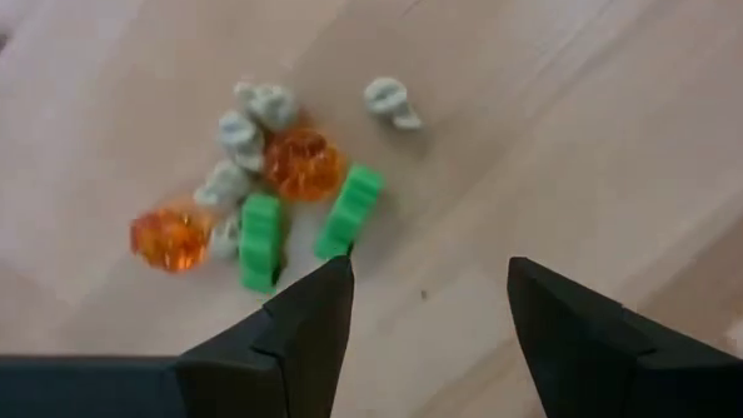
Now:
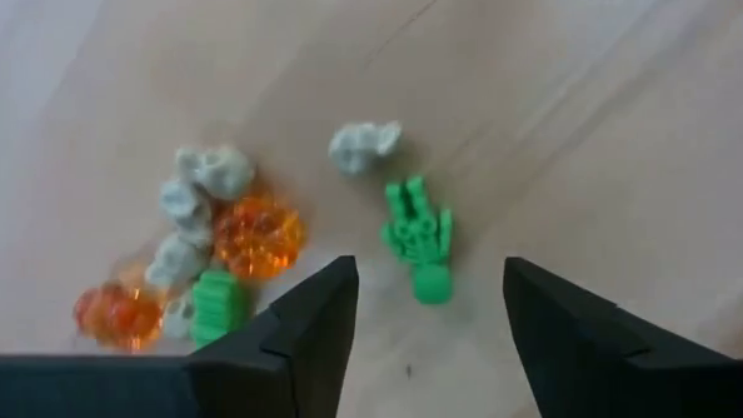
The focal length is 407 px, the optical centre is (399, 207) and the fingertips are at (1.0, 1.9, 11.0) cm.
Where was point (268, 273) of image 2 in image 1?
[312, 195]
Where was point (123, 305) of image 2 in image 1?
[176, 225]
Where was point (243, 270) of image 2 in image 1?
[290, 191]
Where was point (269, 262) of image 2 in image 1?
[313, 185]
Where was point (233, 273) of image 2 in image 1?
[280, 195]
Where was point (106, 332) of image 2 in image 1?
[158, 251]
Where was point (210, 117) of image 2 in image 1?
[266, 58]
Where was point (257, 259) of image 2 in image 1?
[302, 182]
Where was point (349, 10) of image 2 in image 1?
out of view
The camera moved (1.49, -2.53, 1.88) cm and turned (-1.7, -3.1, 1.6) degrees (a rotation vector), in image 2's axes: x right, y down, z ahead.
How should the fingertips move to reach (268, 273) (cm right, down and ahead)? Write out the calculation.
In image 1: (312, 195)
Lens distortion: small
With the camera's turn undone = (312, 195) rotated by (1.7, 3.1, -1.6) degrees = (334, 185)
Parallax in y = 185 - 273 = -88 px
Pixels from centre = 185 - 207 = -22 px
Depth = (focal length * move down - pixels from centre * move ahead) / parallax = (407 * (-2.53) - (-22) * 1.88) / (-88) = (-1029.71 - (-41.36)) / (-88) = -988.35 / (-88) = 11.2 cm
Right of the camera = (x - centre x) * depth / focal length = (268 - 399) * 11.2 / 407 = -3.6 cm
Down from the camera = (y - centre y) * depth / focal length = (273 - 207) * 11.2 / 407 = 1.8 cm
Offset = (right, down, depth) - fingertips = (-3.6, 1.8, 11.2) - (1.0, 1.9, 11.0) = (-4.6, -0.1, 0.2) cm
Between the fingers? maybe
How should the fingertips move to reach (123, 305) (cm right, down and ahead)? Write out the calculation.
In image 1: (176, 225)
Lens distortion: small
With the camera's turn undone = (176, 225) rotated by (1.7, 3.1, -1.6) degrees = (204, 218)
Parallax in y = 218 - 305 = -87 px
Pixels from centre = 218 - 207 = 11 px
Depth = (focal length * move down - pixels from centre * move ahead) / parallax = (407 * (-2.53) - 11 * 1.88) / (-87) = (-1029.71 - 20.68) / (-87) = -1050.39 / (-87) = 12.1 cm
Right of the camera = (x - centre x) * depth / focal length = (123 - 399) * 12.1 / 407 = -8.2 cm
Down from the camera = (y - centre y) * depth / focal length = (305 - 207) * 12.1 / 407 = 2.9 cm
Offset = (right, down, depth) - fingertips = (-8.2, 2.9, 12.1) - (1.0, 1.9, 11.0) = (-9.2, 1.0, 1.1) cm
Between the fingers? no
